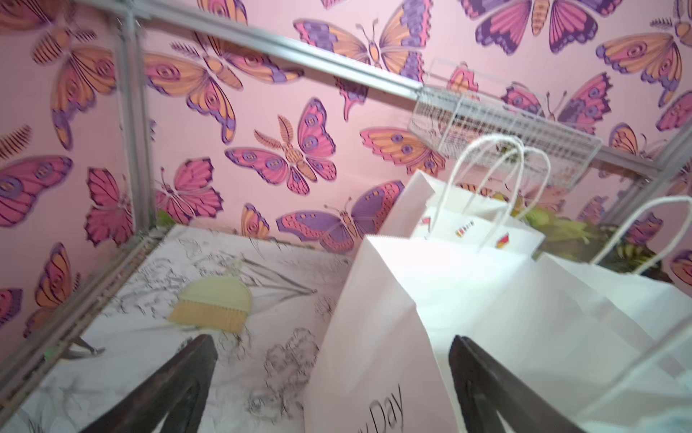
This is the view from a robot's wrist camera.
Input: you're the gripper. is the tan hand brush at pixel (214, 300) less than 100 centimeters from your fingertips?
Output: Yes
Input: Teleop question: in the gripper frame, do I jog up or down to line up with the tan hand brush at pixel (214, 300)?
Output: Down
